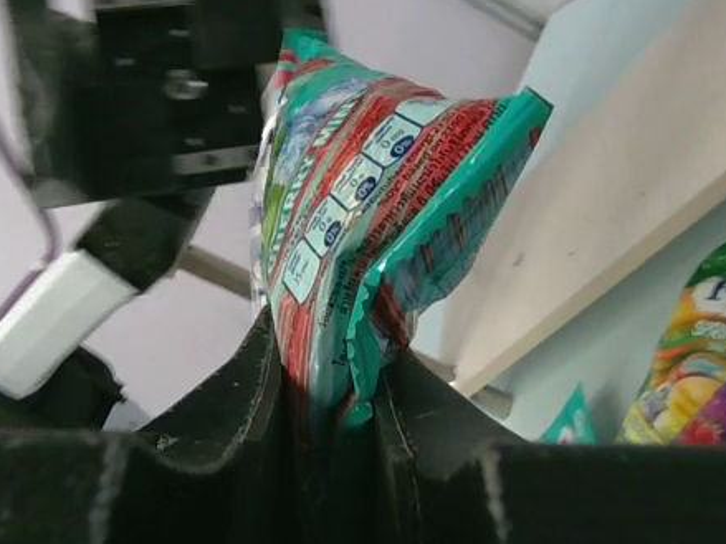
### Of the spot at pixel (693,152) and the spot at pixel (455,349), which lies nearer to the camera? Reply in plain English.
Looking at the spot at pixel (693,152) and the spot at pixel (455,349), the camera sits closer to the spot at pixel (693,152).

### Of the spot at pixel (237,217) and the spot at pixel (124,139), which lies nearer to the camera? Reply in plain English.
Looking at the spot at pixel (237,217) and the spot at pixel (124,139), the camera sits closer to the spot at pixel (124,139).

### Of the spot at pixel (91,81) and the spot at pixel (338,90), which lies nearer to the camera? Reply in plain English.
Looking at the spot at pixel (91,81) and the spot at pixel (338,90), the camera sits closer to the spot at pixel (338,90).

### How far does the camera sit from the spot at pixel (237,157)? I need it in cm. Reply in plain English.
The camera is separated from the spot at pixel (237,157) by 29.0cm.

